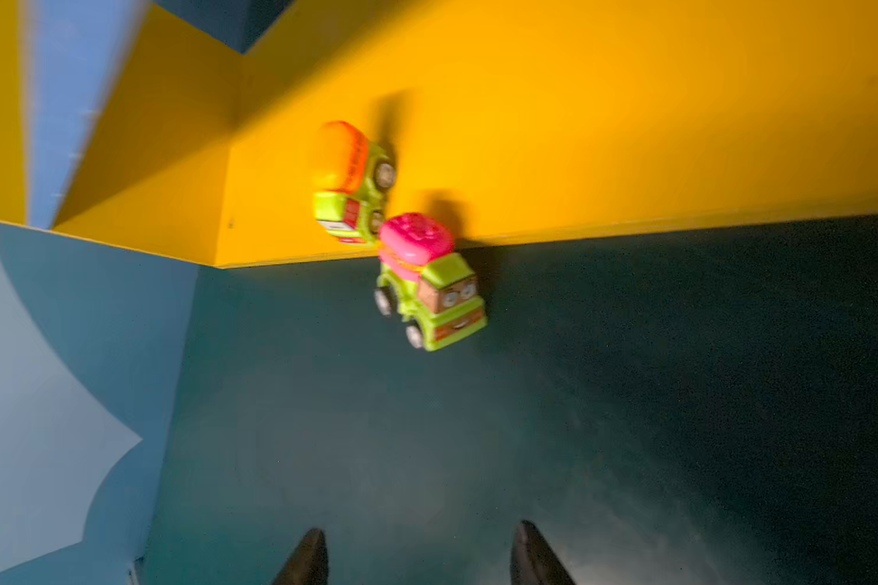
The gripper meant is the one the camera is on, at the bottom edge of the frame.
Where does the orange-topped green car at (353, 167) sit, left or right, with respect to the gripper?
Left.

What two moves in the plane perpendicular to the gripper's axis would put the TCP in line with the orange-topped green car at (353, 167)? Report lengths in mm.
It's 26 mm left and 69 mm up.

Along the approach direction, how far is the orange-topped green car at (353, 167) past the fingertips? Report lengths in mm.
132 mm along the approach axis.

